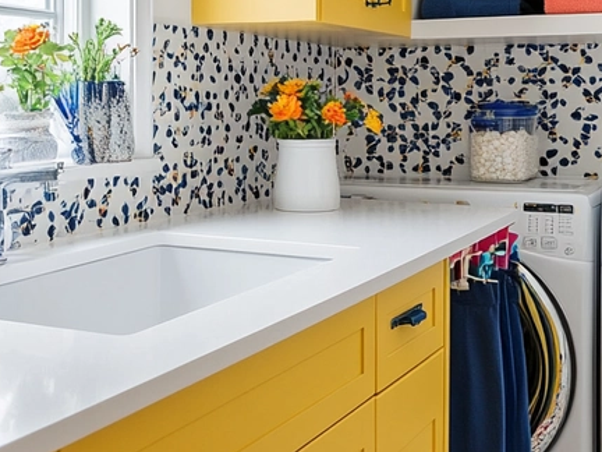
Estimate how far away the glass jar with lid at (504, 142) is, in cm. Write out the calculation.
Edge pixels: (502, 101), (502, 183)
Actual size ≈ 23.6 cm
Size in pixels = 183 - 101 = 82 px
Focal length ≈ 990 px
Depth = focal length · actual size / size in pixels = 990 · 23.6 / 82 = 284.9 cm
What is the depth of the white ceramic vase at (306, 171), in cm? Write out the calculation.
Edge pixels: (307, 139), (307, 213)
Actual size ≈ 18.1 cm
Size in pixels = 213 - 139 = 74 px
Depth = focal length · actual size / size in pixels = 990 · 18.1 / 74 = 242.1 cm
